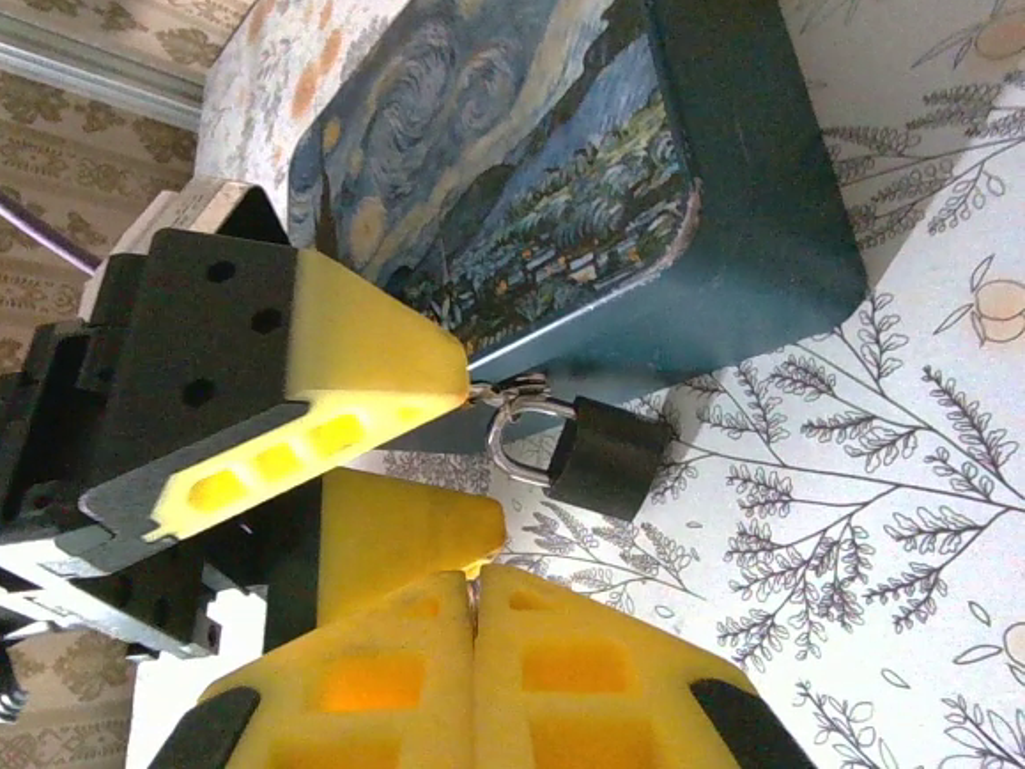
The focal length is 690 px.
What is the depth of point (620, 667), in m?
0.070
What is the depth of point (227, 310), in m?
0.127
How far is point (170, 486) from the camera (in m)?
0.120
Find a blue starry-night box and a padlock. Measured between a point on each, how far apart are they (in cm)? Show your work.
Blue starry-night box: at (570, 158), depth ≈ 15.0 cm
Padlock: at (606, 463), depth ≈ 19.6 cm
Gap across the image ≈ 7.6 cm
Depth gap = 19.6 - 15.0 = 4.6 cm
Total distance = √(gap across the image² + depth gap²) = √(7.6² + 4.6²) = 8.9 cm
